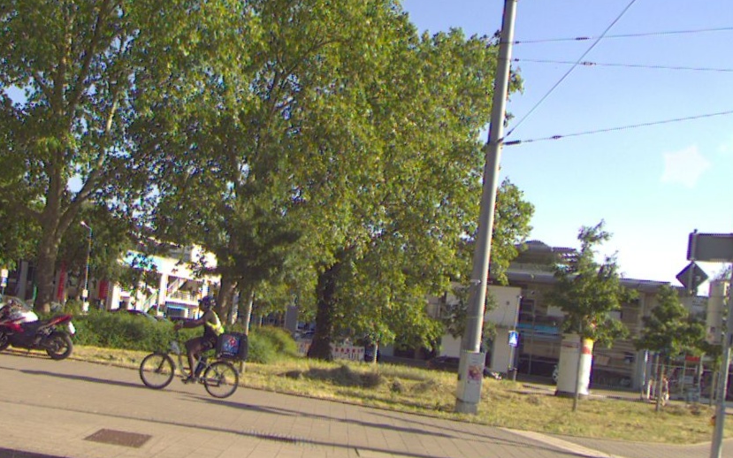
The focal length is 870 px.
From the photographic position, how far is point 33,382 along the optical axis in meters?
14.4

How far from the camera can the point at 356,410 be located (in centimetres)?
1781

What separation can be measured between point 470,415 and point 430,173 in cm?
2298

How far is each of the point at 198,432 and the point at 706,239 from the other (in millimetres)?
10527

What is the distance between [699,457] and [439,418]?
19.1ft

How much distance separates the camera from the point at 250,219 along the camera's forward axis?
66.6 ft

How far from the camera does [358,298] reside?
145ft

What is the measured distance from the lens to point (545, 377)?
219 ft

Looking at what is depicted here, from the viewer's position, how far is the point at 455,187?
39059mm

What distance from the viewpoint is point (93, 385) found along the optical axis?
15021mm

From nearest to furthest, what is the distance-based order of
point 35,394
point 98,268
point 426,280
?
point 35,394, point 426,280, point 98,268

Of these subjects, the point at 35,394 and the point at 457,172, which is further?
the point at 457,172

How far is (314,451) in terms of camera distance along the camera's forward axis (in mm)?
11491

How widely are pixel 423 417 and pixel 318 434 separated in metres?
5.40

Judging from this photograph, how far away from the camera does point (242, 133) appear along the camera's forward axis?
3150 cm

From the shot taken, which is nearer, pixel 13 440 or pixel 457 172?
pixel 13 440

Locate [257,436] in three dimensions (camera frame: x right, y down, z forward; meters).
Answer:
(-1.58, 2.90, 12.44)

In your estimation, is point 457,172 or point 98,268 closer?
point 457,172

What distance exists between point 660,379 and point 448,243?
35256 mm

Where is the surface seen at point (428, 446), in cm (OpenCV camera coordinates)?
(96, 337, 1404)

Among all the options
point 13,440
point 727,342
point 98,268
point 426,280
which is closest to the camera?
point 13,440

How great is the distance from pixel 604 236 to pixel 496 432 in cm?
1213

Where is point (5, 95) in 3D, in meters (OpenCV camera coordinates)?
(-15.66, -5.65, 36.62)
